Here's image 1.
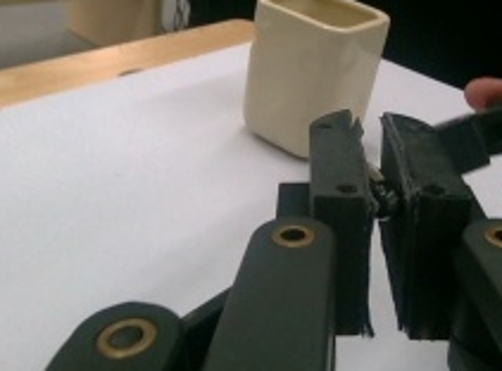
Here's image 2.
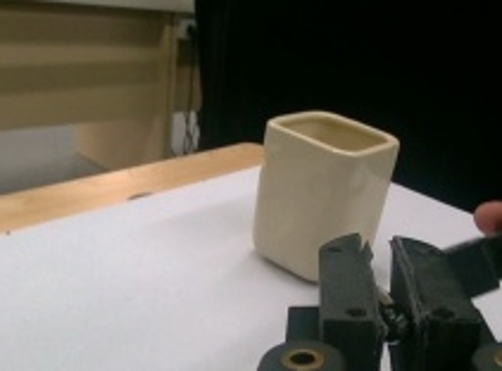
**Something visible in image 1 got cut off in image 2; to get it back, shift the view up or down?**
Down.

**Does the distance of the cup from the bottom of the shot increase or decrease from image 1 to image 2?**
Decrease.

